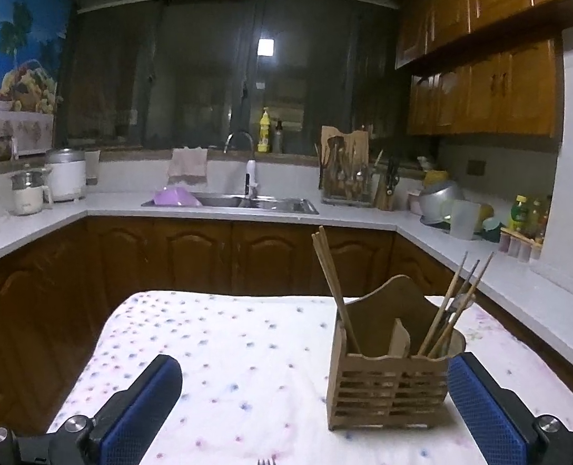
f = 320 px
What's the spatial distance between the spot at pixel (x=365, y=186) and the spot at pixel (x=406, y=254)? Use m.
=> 0.59 m
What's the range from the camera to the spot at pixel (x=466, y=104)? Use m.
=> 1.25 m
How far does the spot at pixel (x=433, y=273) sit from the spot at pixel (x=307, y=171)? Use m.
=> 1.05 m
